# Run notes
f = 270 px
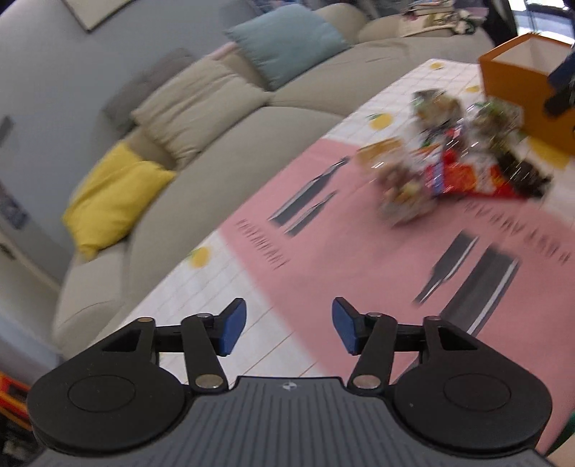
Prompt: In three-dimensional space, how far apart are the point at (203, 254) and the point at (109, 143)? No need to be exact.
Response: 1068 millimeters

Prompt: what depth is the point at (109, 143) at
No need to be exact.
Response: 1061 millimeters

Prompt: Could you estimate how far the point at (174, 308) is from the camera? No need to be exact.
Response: 429 millimeters

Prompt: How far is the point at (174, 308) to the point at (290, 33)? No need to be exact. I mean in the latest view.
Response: 1193 millimeters

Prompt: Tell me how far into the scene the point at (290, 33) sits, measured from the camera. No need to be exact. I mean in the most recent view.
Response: 951 millimeters

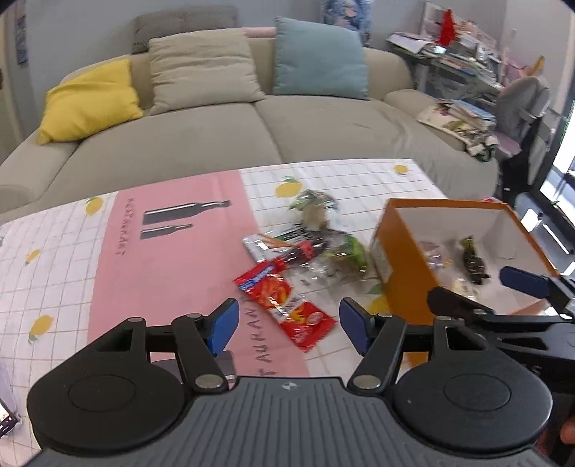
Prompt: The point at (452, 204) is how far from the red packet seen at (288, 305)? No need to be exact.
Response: 306 millimeters

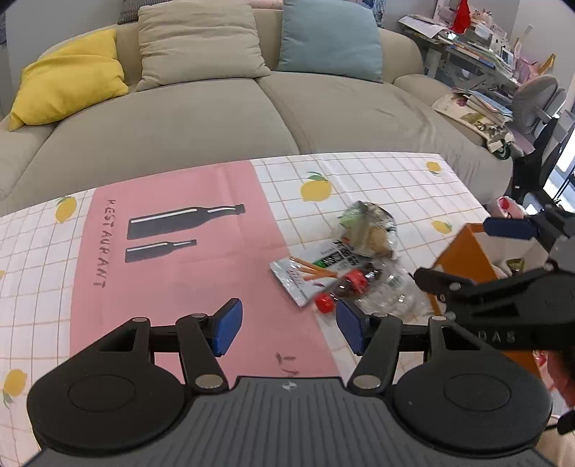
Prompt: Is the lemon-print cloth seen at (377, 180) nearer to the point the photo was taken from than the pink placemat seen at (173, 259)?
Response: Nope

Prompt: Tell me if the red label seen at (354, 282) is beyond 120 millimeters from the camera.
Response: Yep

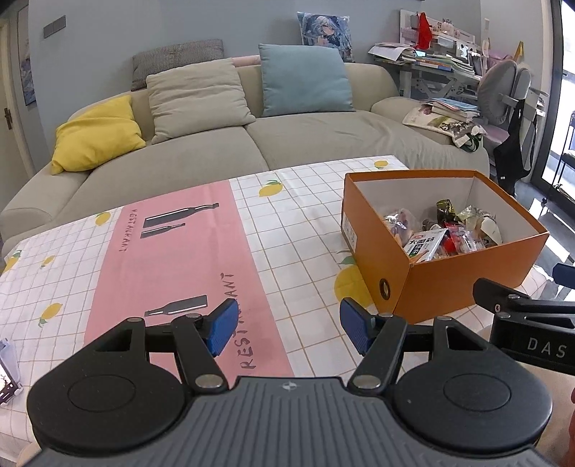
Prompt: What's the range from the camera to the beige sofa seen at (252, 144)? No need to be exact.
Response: 885 millimeters

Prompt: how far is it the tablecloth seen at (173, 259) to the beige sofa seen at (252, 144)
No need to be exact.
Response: 586 millimeters

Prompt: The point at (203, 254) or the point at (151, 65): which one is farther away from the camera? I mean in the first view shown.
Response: The point at (151, 65)

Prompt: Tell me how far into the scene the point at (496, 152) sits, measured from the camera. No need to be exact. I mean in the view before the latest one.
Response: 783 millimeters

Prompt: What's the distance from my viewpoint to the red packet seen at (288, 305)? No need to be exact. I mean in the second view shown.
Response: 345 millimeters

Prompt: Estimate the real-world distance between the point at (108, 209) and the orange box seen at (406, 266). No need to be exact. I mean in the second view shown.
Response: 561 millimeters

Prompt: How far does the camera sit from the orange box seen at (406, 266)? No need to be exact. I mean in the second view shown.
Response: 314 millimeters

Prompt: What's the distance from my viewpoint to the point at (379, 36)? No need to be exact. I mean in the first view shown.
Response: 1023 millimeters

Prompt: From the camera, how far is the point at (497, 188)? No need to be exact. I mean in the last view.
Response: 378 millimeters

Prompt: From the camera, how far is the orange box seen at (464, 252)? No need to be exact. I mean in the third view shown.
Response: 253 millimeters

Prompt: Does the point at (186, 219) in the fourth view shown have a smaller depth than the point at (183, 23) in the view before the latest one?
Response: Yep

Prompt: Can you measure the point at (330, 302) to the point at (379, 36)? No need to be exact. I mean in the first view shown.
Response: 1398 millimeters

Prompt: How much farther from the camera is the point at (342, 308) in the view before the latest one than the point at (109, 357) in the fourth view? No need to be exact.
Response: 70 millimeters

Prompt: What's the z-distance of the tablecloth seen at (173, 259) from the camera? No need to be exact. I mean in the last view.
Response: 434 millimeters

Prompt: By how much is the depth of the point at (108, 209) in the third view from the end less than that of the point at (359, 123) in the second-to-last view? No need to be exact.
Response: 156 millimeters

